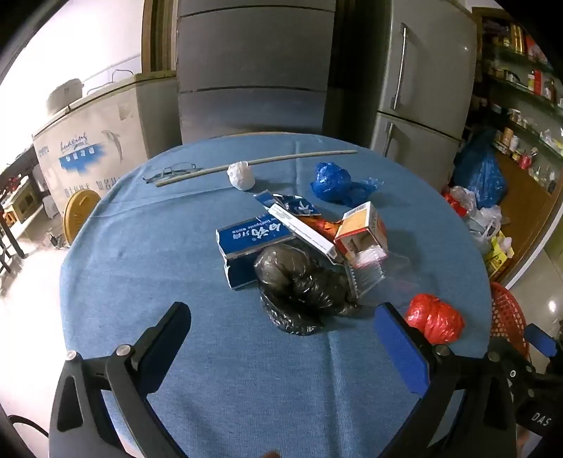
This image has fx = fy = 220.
Q: the depth at the white box @ (303, 229)? No need to be exact.
A: ~261 mm
Q: How far away does the white paper ball @ (241, 176) sit from the point where this was shot? No need to be exact.
A: ~369 mm
Q: How far into the scene is the orange-white carton @ (362, 229), counting from the camera? No need to be exact.
A: ~233 mm
Q: Is the long stick @ (281, 158) more distant from the camera than 1000 mm? Answer yes or no.
A: no
Q: How much is the distance from the white paper ball @ (241, 176) to the blue bag @ (334, 181)? No need to be exact.
A: ~162 mm
Q: What's the depth to the surface at (355, 247)? No need to be exact.
A: ~252 mm
Q: From the camera, how far is the blue cloth @ (176, 282)? No need to be exact.
A: ~243 mm
Q: Need depth of the crumpled black bag @ (299, 285) from the camera. No need to be exact.
A: ~207 mm
